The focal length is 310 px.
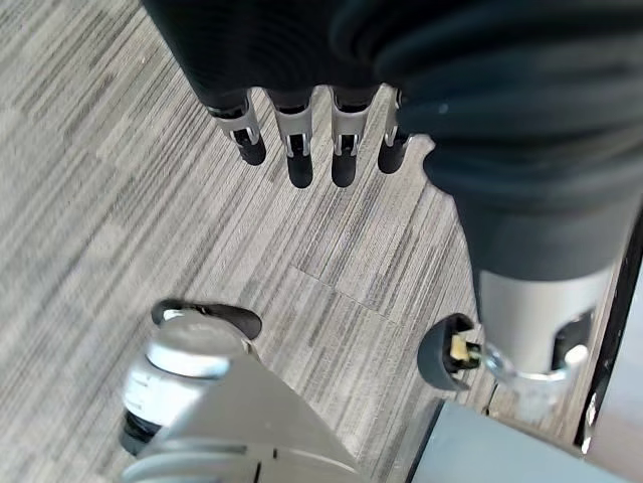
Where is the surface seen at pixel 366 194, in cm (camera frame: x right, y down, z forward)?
(7.8, -13.2, 65.0)

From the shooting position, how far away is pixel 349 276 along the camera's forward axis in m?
0.63

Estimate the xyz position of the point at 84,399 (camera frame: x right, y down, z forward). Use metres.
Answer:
(-0.378, 0.219, 0.488)

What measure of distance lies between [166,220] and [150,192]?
0.171 feet

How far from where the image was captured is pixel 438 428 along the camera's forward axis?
2.104 ft

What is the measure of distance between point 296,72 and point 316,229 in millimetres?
540

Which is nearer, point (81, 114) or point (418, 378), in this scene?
point (81, 114)

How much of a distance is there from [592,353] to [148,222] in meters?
1.10

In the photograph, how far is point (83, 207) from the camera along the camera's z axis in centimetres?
49.8

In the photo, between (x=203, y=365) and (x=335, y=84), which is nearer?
(x=335, y=84)

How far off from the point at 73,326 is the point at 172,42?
572mm

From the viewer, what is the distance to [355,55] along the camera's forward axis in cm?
6.2

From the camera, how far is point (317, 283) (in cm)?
60.5

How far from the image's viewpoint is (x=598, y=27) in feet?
0.13

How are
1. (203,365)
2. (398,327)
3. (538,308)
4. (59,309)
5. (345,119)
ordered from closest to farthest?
(538,308)
(345,119)
(203,365)
(59,309)
(398,327)

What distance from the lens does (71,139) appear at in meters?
0.49

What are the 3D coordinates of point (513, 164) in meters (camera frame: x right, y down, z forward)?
(0.030, -0.015, 0.051)

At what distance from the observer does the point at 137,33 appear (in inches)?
20.85

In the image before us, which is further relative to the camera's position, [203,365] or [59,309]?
[59,309]

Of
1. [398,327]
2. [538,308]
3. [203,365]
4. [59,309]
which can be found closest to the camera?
[538,308]

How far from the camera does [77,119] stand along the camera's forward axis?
49.8 centimetres

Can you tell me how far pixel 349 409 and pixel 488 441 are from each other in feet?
0.82

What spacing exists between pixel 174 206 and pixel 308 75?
1.743 ft
